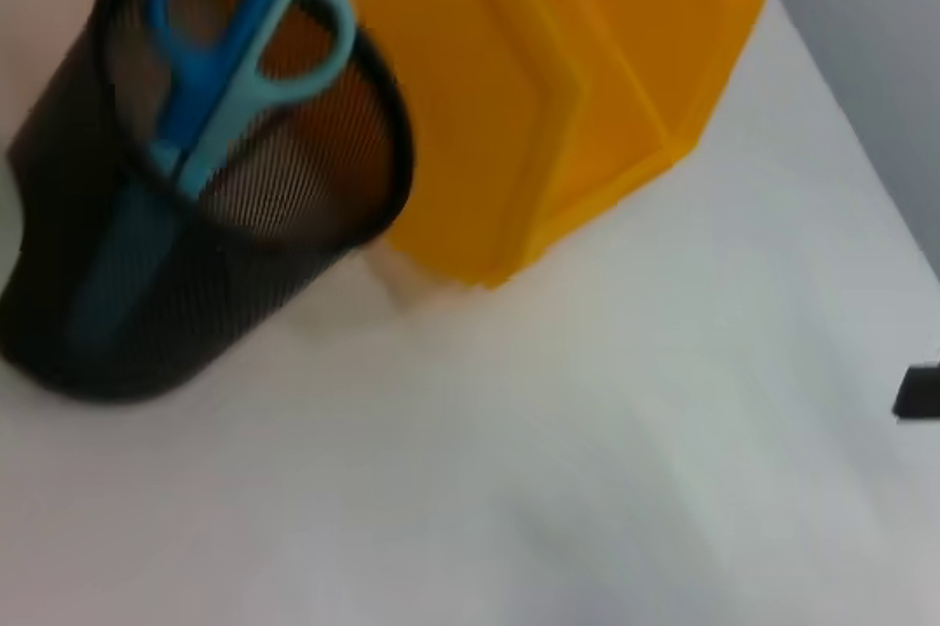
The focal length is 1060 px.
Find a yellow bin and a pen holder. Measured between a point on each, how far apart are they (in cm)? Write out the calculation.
Yellow bin: at (562, 51), depth ≈ 30.5 cm
Pen holder: at (140, 281), depth ≈ 25.4 cm
Gap in the image plane ≈ 12.4 cm
Depth gap = 30.5 − 25.4 = 5.1 cm
Straight-line distance = √(gap in the image plane² + depth gap²) = √(12.4² + 5.1²) = 13.4 cm
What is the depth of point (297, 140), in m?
0.300
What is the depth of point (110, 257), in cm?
25.1
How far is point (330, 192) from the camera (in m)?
0.294
